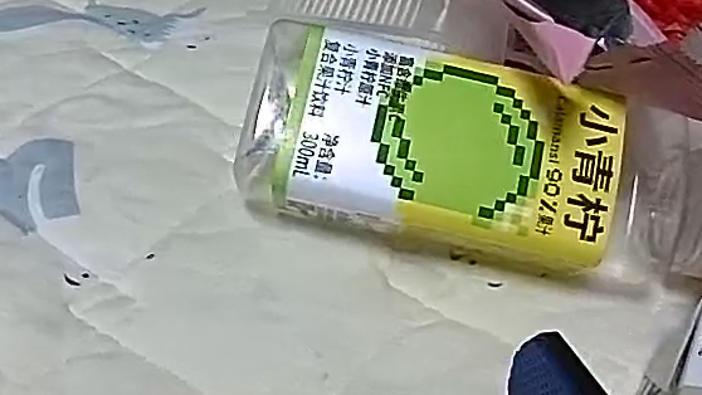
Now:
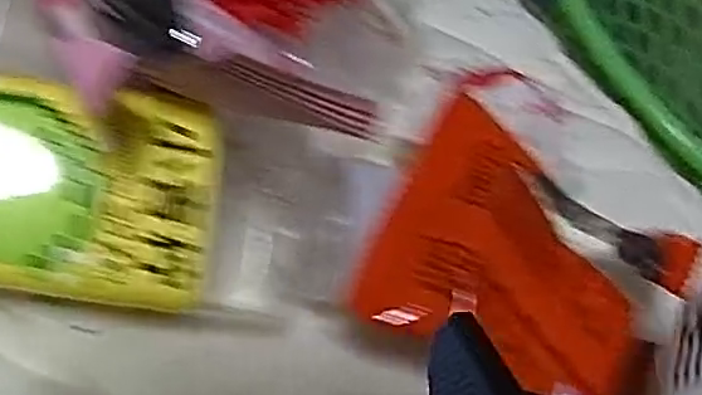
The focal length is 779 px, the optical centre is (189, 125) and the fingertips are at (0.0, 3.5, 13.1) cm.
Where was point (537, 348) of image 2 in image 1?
out of view
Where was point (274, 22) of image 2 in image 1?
[667, 33]
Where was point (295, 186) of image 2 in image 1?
[674, 172]
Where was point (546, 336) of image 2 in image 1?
out of view
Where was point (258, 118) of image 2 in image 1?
[657, 110]
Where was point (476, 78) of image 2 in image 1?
out of view
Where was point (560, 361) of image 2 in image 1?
out of view
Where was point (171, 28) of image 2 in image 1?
[608, 26]
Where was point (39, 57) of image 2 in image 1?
[487, 43]
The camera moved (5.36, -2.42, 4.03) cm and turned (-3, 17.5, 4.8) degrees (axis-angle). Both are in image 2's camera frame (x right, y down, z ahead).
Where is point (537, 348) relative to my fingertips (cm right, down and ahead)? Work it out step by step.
In image 1: out of view, so can't triangulate
Estimated depth ≈ 18.1 cm
Right of the camera ≈ 9.0 cm
Down from the camera ≈ 5.8 cm
From the fingertips = (right, down, depth) − fingertips = (9.0, 5.8, 18.1) − (0.0, 3.5, 13.1) = (9.0, 2.3, 5.0) cm
Would closing now pinch that exact spot? no
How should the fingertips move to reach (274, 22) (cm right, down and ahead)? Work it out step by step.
In image 1: (667, 33)
Lens distortion: too large to triangulate
Estimated depth ≈ 20.1 cm
Right of the camera = (x − centre x) × depth / focal length = (274 − 189) × 20.1 / 779 = 2.2 cm
Down from the camera = (y − centre y) × depth / focal length = (22 − 125) × 20.1 / 779 = -2.7 cm
From the fingertips = (right, down, depth) − fingertips = (2.2, -2.7, 20.1) − (0.0, 3.5, 13.1) = (2.2, -6.2, 7.0) cm
Would closing now pinch that exact spot? no
